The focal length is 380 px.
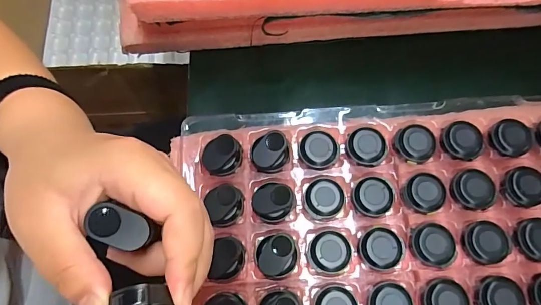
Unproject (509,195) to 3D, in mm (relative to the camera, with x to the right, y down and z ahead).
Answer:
(171, 31, 268)

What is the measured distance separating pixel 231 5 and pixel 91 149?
0.470 feet

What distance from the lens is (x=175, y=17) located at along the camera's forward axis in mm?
271

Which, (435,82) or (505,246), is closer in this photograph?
(505,246)

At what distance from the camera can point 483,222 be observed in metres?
0.261

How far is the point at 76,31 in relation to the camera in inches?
33.30

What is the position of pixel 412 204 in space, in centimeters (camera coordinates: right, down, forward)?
(10.1, 3.7, 26.9)

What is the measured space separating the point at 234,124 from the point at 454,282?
0.635 feet

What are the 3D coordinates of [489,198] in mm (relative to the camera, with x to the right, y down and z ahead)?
(156, 33, 268)

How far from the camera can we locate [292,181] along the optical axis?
0.276 meters

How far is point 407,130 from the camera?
0.283m

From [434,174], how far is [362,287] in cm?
9.6

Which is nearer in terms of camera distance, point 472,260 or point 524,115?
point 472,260

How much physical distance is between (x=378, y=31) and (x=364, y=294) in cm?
22.6

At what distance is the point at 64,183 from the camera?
0.168 metres

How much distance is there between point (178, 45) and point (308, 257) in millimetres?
217

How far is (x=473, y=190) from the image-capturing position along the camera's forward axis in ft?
0.882

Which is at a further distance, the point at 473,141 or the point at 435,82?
the point at 435,82

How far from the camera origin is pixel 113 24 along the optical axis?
84.3 cm

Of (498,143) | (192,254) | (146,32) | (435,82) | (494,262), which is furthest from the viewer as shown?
(435,82)

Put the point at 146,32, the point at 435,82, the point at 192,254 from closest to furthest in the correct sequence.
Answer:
the point at 192,254 → the point at 146,32 → the point at 435,82

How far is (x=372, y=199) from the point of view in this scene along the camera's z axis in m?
0.268

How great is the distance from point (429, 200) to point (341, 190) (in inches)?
2.43
